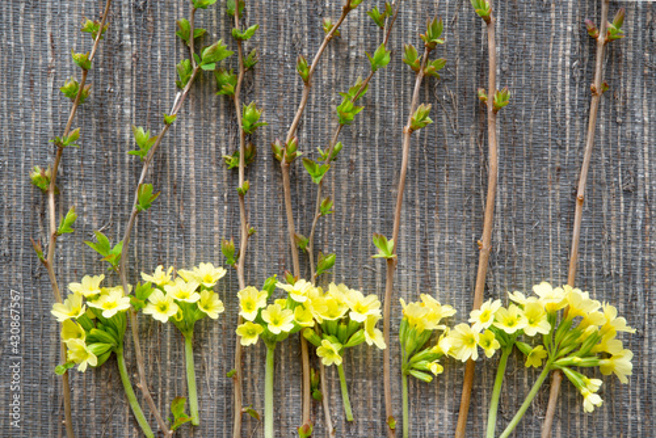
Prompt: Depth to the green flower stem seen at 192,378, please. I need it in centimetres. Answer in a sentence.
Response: I'd estimate 40.4 cm.

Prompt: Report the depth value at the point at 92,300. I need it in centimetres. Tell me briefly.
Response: Depth: 39.4 cm.

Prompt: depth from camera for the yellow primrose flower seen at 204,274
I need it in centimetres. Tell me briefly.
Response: About 40.1 cm from the camera.

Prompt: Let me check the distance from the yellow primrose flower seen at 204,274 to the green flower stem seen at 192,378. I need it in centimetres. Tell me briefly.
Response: Approximately 6.2 cm.

